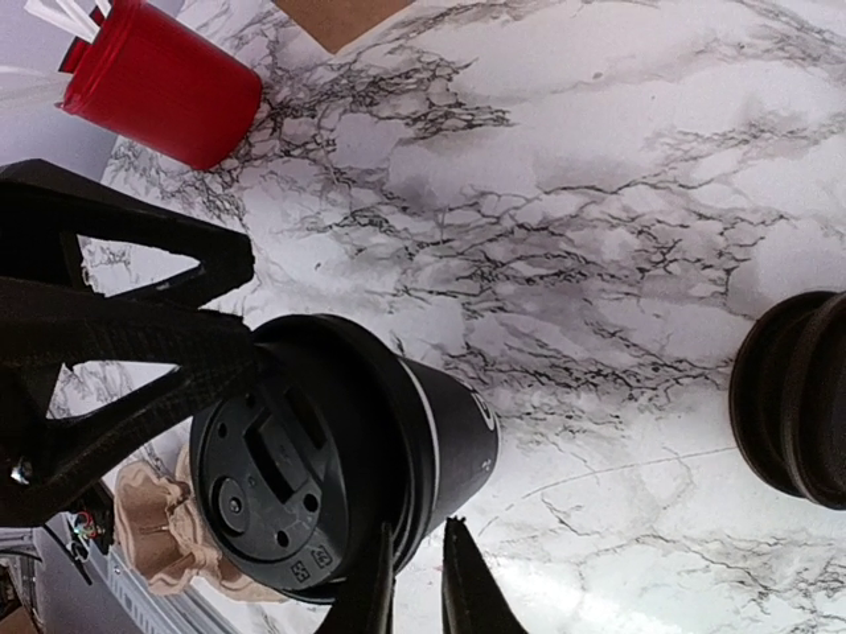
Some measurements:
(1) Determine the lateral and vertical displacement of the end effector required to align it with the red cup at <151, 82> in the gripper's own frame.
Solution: left 187 mm, up 122 mm
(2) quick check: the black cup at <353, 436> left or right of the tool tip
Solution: left
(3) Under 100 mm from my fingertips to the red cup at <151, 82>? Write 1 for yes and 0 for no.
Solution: 0
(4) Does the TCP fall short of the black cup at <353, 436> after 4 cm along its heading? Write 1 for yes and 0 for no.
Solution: 0
